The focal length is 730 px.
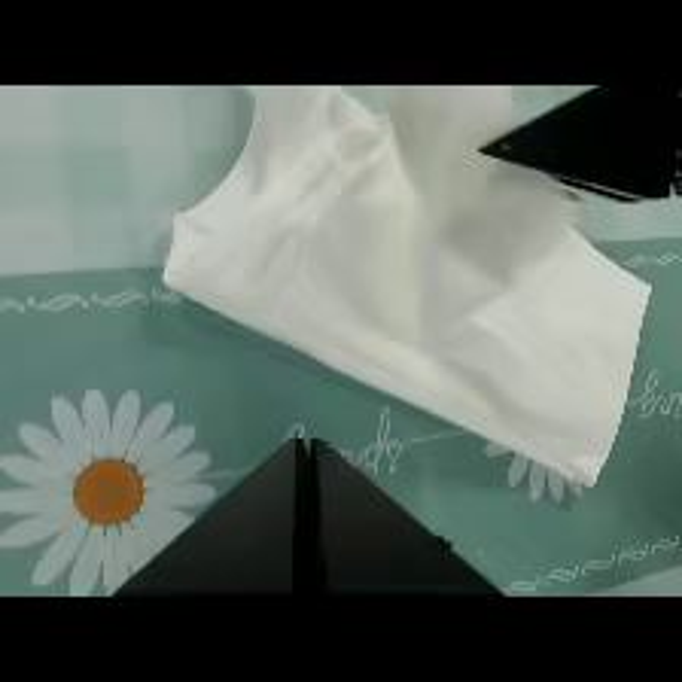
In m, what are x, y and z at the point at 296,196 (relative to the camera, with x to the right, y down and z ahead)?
(-0.014, -0.103, 0.482)

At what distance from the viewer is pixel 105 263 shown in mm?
425

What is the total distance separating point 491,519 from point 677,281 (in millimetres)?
277

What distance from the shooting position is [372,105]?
0.518 m

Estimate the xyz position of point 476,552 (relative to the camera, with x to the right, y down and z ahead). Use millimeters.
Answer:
(106, 133, 487)

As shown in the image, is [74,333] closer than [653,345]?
Yes

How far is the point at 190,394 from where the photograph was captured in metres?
0.430

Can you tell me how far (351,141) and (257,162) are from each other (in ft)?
0.241

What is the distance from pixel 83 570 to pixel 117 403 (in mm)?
91

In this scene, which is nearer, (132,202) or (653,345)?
(132,202)

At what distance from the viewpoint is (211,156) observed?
0.463m

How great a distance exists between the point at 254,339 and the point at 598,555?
29.6cm

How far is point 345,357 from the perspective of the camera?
475 mm

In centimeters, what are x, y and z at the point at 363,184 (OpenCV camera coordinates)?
(3.2, -11.6, 50.4)

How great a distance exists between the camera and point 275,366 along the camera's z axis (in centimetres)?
45.5

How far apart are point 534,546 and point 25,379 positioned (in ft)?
1.142

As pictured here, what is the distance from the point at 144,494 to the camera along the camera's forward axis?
40.8cm

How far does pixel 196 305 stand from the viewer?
0.442m

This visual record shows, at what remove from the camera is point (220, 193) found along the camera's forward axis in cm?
46.1

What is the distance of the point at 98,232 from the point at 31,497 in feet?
0.506

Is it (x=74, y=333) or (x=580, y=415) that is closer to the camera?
(x=74, y=333)
